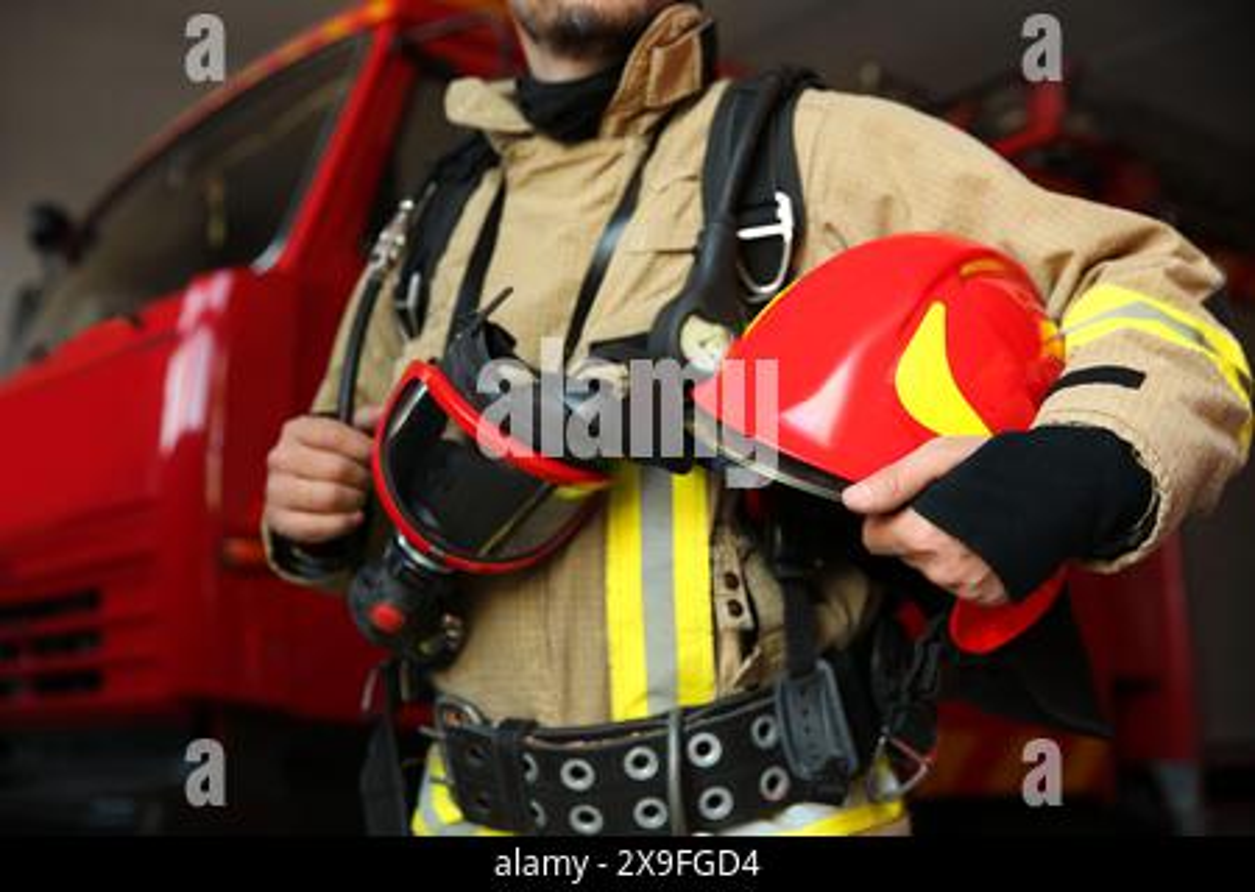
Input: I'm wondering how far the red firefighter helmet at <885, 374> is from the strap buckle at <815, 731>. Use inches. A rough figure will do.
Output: 12 inches.
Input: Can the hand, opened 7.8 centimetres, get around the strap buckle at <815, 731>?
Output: Yep.
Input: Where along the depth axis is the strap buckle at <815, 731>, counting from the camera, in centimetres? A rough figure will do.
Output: 152 centimetres.
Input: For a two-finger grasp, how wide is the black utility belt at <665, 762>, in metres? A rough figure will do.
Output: 0.09 metres.
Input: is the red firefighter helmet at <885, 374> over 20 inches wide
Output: Nope.
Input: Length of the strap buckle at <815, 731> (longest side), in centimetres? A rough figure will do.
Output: 10 centimetres.
